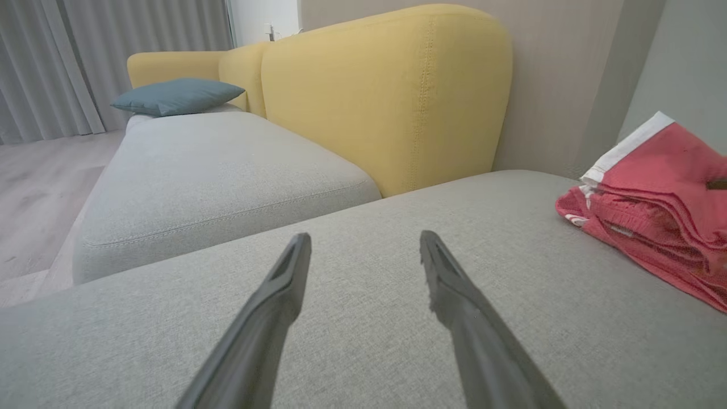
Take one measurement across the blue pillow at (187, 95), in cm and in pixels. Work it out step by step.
Real size: about 66.6 cm
Endpoints: (112, 103), (244, 89)
Apparent size = sqrt((244 - 112)^2 + (103 - 89)^2) = 133 px
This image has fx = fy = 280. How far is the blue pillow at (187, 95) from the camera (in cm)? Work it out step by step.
Distance from the camera = focal length * real size / apparent size = 280 * 66.6 / 133 = 140.2 cm
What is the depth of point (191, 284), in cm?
25.2
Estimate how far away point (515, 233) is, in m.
0.319
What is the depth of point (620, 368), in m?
0.177
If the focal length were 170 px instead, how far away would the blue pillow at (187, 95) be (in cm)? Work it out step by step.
Distance from the camera = focal length * real size / apparent size = 170 * 66.6 / 133 = 85.1 cm
